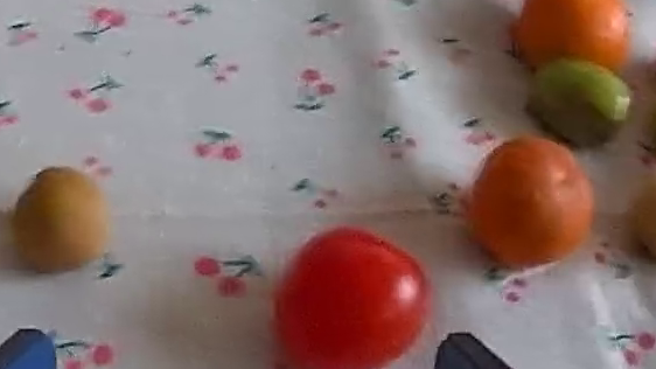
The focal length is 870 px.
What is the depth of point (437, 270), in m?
0.246
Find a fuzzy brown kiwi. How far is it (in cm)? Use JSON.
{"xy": [60, 216], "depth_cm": 22.1}
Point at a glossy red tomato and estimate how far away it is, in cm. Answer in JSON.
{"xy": [351, 300], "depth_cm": 20.7}
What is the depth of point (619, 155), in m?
0.286
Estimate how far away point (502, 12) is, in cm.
33.0
